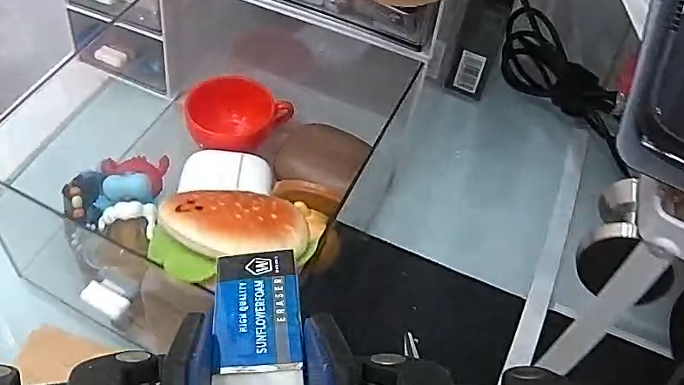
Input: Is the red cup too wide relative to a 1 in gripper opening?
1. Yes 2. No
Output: 1
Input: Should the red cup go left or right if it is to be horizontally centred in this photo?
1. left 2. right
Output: 2
